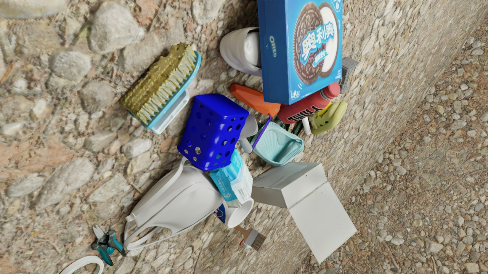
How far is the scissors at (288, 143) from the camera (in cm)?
105.8
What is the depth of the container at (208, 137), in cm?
64.7
